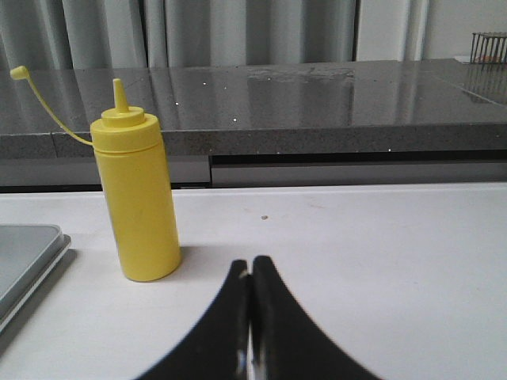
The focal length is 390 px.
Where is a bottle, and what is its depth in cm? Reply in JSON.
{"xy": [129, 150], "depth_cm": 33.9}
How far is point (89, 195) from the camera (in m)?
0.596
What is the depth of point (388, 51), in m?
1.081
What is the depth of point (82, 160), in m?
0.595
